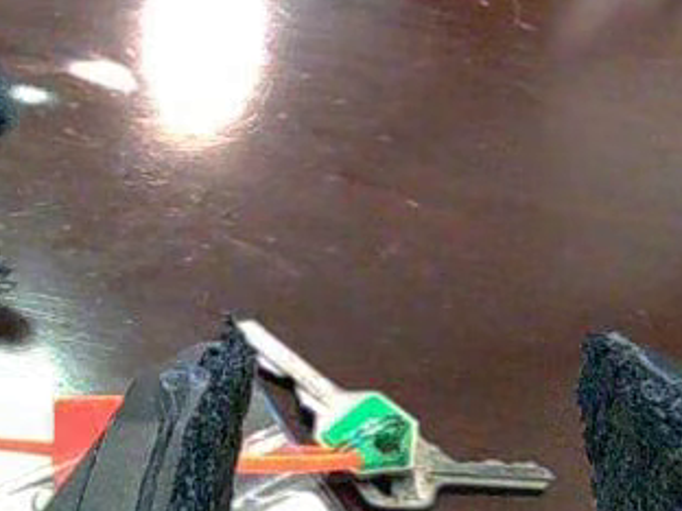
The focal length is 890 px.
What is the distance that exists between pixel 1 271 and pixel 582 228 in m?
0.148

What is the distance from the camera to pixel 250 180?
22.3 centimetres

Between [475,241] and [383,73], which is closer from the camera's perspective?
[475,241]

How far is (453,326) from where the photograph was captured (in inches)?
7.93

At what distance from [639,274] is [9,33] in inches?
7.23

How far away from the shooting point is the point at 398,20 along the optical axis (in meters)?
0.303

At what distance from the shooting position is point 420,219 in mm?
228

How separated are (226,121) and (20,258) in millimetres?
75

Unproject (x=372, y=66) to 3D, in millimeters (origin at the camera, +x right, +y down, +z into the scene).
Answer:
(10, -59, 277)

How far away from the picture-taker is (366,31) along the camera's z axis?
0.960ft

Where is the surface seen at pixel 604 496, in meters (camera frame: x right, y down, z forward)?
(0.031, 0.028, 0.103)

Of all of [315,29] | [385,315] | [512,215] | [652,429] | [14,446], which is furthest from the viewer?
[315,29]

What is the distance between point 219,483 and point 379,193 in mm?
149

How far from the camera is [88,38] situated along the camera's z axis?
25.3 cm

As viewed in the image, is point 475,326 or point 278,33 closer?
point 475,326

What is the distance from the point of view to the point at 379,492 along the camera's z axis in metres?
0.161

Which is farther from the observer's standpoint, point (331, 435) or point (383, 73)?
point (383, 73)

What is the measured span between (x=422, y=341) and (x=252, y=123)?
8.3 centimetres

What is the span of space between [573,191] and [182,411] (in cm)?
18.8

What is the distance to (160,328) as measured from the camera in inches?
7.13

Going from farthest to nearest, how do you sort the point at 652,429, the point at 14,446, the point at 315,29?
the point at 315,29
the point at 14,446
the point at 652,429

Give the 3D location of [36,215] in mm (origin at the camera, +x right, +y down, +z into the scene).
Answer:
(-68, -9, 195)

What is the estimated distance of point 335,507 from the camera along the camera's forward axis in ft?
0.514
